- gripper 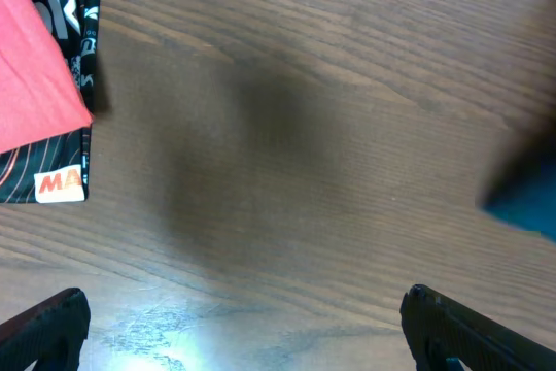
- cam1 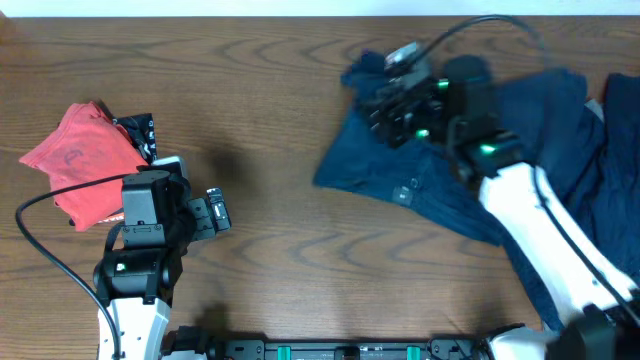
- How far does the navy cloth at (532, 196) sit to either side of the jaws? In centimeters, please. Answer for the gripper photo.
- right by 24.2 cm
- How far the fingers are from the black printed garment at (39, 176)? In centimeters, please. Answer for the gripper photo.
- 19.9 cm
